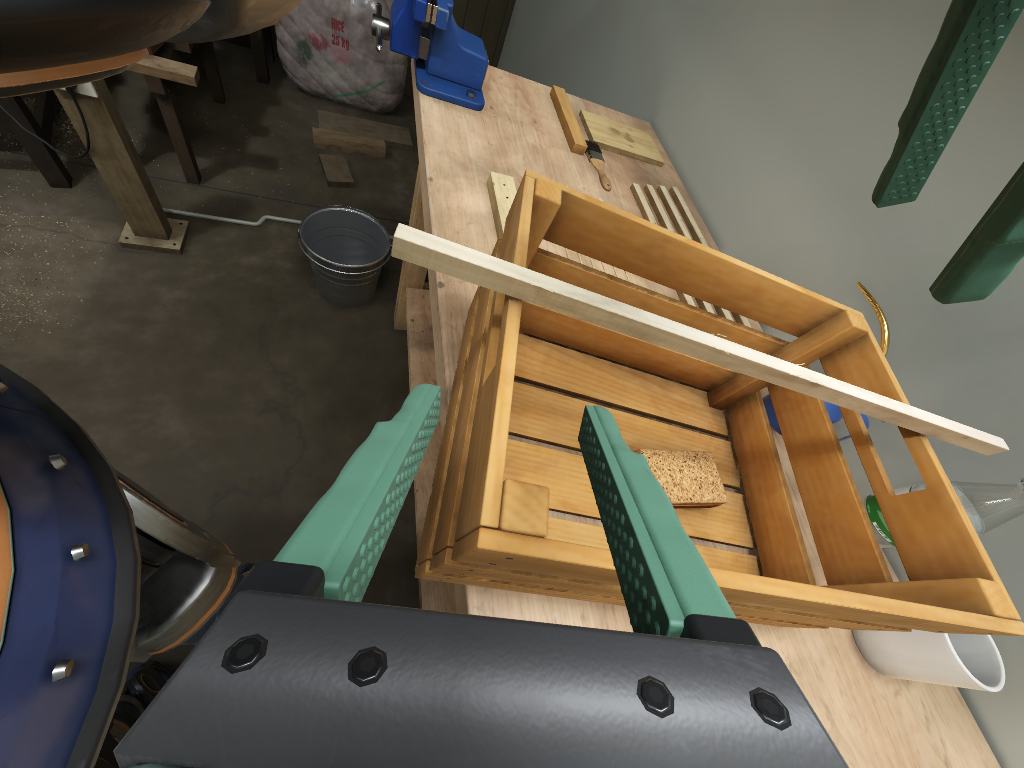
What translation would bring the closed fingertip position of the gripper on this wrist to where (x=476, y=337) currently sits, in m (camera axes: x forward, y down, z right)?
(0.178, -0.054, -0.031)

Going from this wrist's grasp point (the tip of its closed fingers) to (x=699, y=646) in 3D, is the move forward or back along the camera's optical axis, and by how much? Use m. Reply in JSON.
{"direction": "back", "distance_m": 0.110}

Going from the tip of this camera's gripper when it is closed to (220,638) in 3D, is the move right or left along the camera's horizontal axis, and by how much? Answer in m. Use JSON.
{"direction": "left", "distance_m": 0.037}

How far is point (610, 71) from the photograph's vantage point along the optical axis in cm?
121.5

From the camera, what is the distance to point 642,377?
1.776 feet

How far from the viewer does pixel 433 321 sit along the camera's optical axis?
1.718 feet

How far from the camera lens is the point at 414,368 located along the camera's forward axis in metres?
1.158

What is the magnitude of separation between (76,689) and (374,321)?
141.8cm

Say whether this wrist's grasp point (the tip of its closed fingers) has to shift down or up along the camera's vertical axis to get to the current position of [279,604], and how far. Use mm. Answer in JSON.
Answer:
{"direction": "down", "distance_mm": 19}

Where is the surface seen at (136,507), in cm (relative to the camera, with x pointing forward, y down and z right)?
(31.7, 10.1, -30.6)

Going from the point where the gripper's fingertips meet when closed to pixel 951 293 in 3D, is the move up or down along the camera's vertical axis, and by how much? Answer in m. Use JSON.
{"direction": "up", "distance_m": 0.052}

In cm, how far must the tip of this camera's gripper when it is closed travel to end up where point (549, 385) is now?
31.4

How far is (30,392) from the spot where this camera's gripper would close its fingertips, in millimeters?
243

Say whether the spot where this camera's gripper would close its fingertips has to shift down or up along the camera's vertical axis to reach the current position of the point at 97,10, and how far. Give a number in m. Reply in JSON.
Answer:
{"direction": "up", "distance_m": 0.059}

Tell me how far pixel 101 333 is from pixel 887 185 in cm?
167.4

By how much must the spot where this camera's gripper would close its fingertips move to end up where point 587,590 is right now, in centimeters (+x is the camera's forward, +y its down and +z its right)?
(11.1, 13.6, 5.5)

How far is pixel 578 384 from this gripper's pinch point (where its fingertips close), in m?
0.337

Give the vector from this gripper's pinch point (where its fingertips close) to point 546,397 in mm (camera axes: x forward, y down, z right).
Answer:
(299, 4, 42)

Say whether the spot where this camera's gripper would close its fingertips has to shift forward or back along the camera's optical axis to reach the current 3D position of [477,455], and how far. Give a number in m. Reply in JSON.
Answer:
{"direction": "forward", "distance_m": 0.048}

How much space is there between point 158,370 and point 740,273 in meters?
1.471
